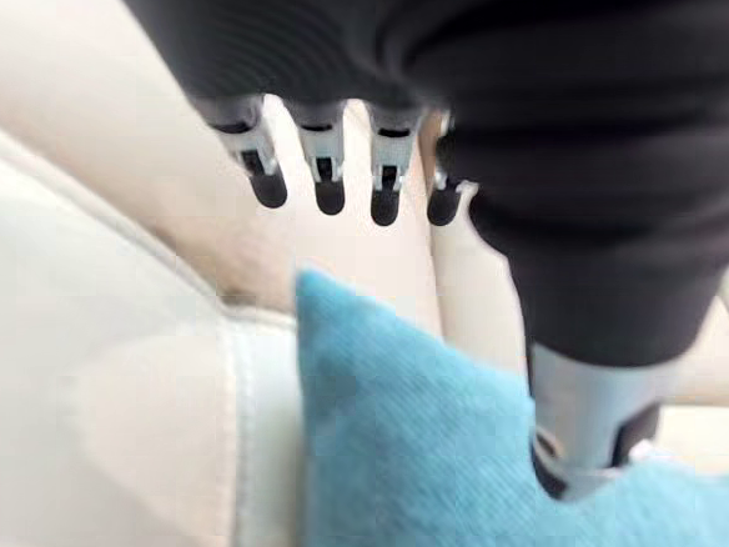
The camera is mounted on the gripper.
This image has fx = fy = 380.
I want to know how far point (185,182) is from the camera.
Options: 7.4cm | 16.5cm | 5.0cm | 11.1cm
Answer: 16.5cm
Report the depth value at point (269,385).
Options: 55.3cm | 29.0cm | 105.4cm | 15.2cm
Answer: 15.2cm
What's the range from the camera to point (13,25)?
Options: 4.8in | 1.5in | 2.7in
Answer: 4.8in
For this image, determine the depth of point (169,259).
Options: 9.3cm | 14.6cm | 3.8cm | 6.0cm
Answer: 14.6cm
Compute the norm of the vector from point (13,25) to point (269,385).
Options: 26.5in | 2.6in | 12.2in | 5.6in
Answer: 5.6in
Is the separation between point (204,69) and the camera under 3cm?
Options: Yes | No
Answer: No
